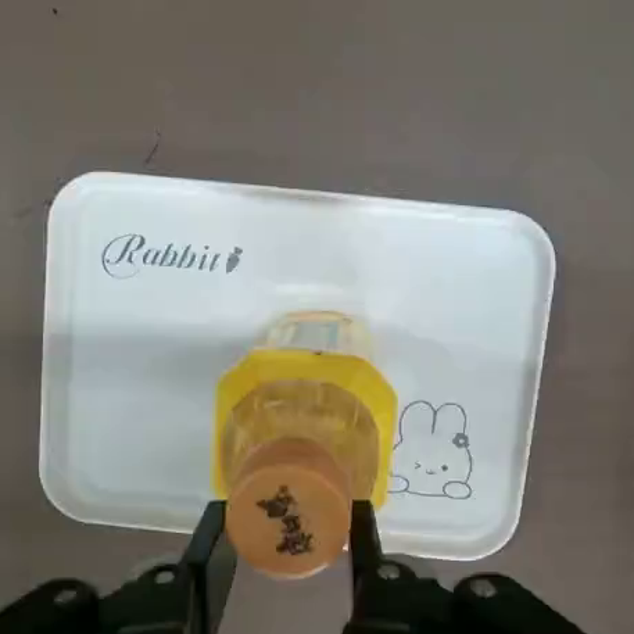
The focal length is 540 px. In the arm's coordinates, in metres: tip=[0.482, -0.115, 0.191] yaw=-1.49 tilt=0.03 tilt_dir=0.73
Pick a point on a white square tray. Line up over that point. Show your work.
White square tray: pixel (448, 283)
Where the gripper would land: (292, 523)
Offset right in the image ≈ 0.083 m
Offset up in the image ≈ 0.069 m
Image right, in the arm's axes = (cos(yaw), sin(yaw)) = (cos(-1.49), sin(-1.49)) = (0.081, -0.997)
Image up, in the arm's axes = (-sin(yaw), cos(yaw)) = (0.997, 0.081)
Move = offset right * image right + offset up * image up = 0.083 * (0.081, -0.997) + 0.069 * (0.997, 0.081) = (0.076, -0.077) m
Goal = tip + move = (0.482, -0.115) + (0.076, -0.077) = (0.558, -0.192) m
Length of the move = sqrt(0.076^2 + (-0.077)^2) = 0.108 m
Lined up to begin with (within 0.02 m)? 0.108 >= 0.02, so no
